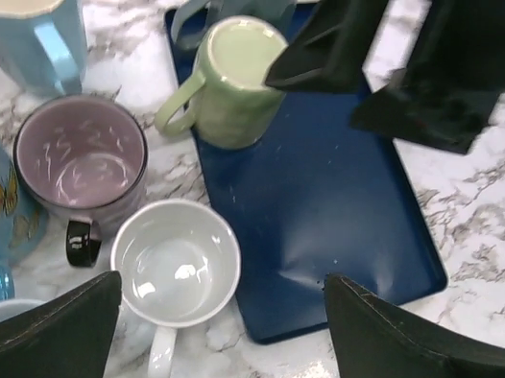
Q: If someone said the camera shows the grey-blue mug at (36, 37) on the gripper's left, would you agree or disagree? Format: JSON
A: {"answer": "agree"}
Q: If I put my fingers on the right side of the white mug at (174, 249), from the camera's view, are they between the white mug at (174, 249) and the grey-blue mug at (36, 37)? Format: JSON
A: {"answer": "no"}
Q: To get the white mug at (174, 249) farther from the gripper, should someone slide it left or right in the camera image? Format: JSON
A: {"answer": "left"}
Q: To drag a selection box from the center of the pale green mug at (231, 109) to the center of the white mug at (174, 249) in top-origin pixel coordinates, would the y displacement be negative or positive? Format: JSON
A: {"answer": "positive"}
